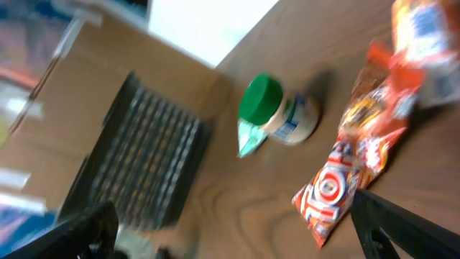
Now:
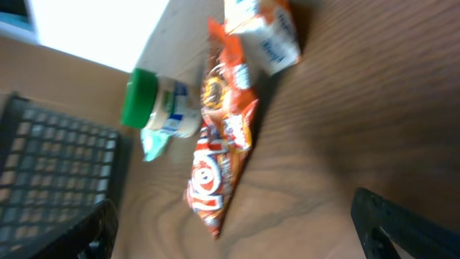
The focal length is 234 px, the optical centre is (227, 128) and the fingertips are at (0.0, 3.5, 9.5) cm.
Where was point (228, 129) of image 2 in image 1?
[362, 148]
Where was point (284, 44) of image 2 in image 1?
[456, 84]
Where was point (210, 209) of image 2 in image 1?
[324, 219]
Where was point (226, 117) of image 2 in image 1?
[362, 137]
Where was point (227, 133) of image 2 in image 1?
[360, 152]
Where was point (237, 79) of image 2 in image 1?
[399, 107]
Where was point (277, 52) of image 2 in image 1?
[446, 88]
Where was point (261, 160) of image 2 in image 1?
[392, 186]
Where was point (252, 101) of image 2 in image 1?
[400, 128]
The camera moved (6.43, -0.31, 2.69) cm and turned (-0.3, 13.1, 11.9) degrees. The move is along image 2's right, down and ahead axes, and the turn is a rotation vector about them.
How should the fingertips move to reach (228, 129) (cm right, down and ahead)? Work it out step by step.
In image 1: (362, 148)
Lens distortion: small
With the camera's turn undone = (362, 148) rotated by (0.3, -13.1, -11.9) degrees = (299, 125)
Parallax in x = 299 − 228 = 71 px
Pixels from centre = 299 − 227 = 72 px
Depth = (focal length × move right − pixels from centre × move ahead) / parallax = (234 × 6.43 − 72 × 2.69) / 71 = (1504.62 − 193.68) / 71 = 1310.94 / 71 = 18.5 cm
Right of the camera = (x − centre x) × depth / focal length = (228 − 227) × 18.5 / 234 = 0.1 cm
Down from the camera = (y − centre y) × depth / focal length = (129 − 128) × 18.5 / 234 = 0.1 cm
Offset = (right, down, depth) − fingertips = (0.1, 0.1, 18.5) − (0.0, 3.5, 9.5) = (0.1, -3.4, 9.0) cm
Would closing now pinch that exact spot? no
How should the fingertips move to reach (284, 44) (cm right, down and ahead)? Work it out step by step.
In image 1: (456, 84)
Lens distortion: small
With the camera's turn undone = (456, 84) rotated by (0.3, -13.1, -11.9) degrees = (359, 56)
Parallax in x = 359 − 284 = 75 px
Pixels from centre = 359 − 227 = 132 px
Depth = (focal length × move right − pixels from centre × move ahead) / parallax = (234 × 6.43 − 132 × 2.69) / 75 = (1504.62 − 355.08) / 75 = 1149.54 / 75 = 15.3 cm
Right of the camera = (x − centre x) × depth / focal length = (284 − 227) × 15.3 / 234 = 3.7 cm
Down from the camera = (y − centre y) × depth / focal length = (44 − 128) × 15.3 / 234 = -5.5 cm
Offset = (right, down, depth) − fingertips = (3.7, -5.5, 15.3) − (0.0, 3.5, 9.5) = (3.7, -9.0, 5.8) cm
Would closing now pinch that exact spot? no
